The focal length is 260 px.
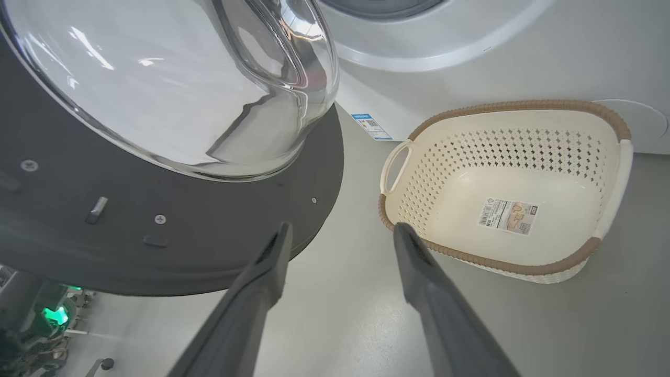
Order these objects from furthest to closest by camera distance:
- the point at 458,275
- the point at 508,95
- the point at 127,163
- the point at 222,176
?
1. the point at 458,275
2. the point at 508,95
3. the point at 222,176
4. the point at 127,163

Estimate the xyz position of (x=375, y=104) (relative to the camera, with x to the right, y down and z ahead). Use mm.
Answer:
(87, -177, 532)

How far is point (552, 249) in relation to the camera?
0.345 metres

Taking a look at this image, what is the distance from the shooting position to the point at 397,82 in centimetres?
43.3

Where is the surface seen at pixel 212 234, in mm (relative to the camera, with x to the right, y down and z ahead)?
(-94, 35, 199)

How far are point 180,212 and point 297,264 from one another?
20.95 inches

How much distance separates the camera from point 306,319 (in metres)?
0.568

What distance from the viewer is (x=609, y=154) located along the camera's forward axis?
0.908ft

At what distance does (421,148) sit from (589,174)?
9.09 inches

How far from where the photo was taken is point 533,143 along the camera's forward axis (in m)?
0.370

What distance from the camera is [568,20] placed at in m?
0.222

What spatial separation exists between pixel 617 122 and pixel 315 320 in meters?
0.568

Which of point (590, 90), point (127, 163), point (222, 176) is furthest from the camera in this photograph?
point (590, 90)

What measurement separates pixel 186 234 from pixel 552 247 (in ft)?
1.452

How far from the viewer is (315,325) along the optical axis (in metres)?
0.543

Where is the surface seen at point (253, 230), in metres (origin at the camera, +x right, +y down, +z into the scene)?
(-0.070, 0.035, 0.224)

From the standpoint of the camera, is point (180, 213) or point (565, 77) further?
point (565, 77)

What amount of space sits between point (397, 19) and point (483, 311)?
429 millimetres

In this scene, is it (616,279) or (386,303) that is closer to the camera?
(616,279)

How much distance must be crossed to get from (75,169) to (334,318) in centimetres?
48.9

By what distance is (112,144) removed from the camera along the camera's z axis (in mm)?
169

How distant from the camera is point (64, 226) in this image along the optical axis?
0.141 meters

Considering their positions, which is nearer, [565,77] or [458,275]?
[565,77]
